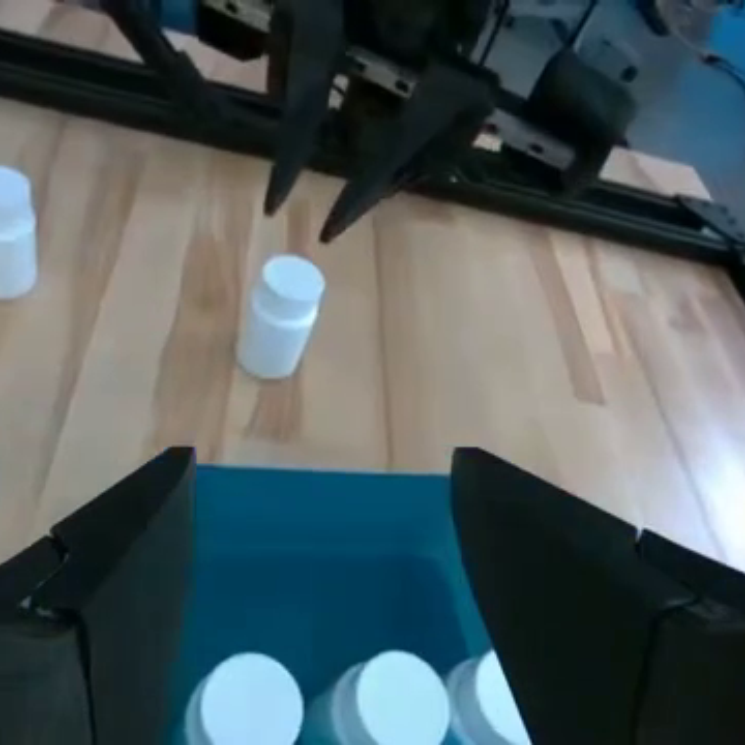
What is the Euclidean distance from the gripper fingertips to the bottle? Approximately 27.0 cm.
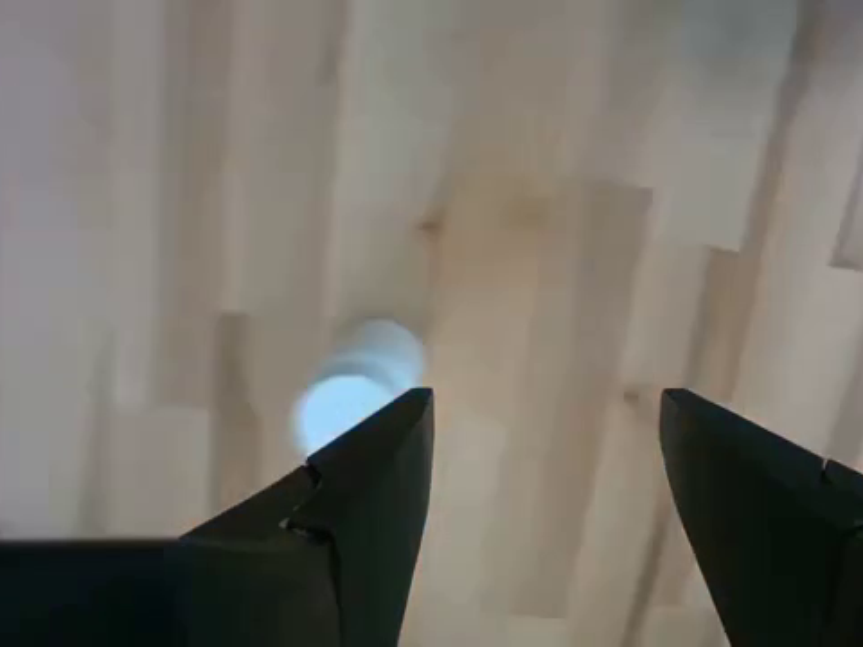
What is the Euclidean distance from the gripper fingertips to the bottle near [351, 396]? Approximately 10.0 cm.
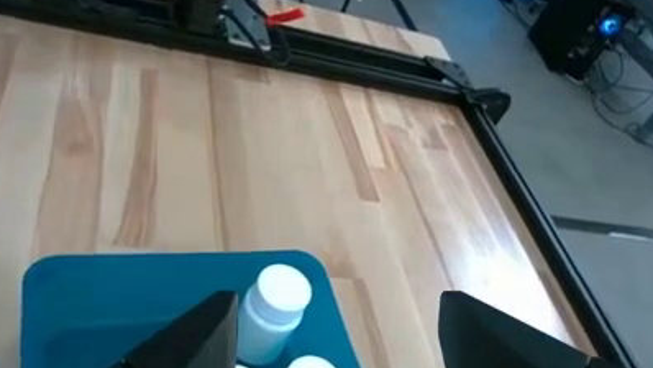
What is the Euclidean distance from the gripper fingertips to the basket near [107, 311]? Approximately 27.7 cm.
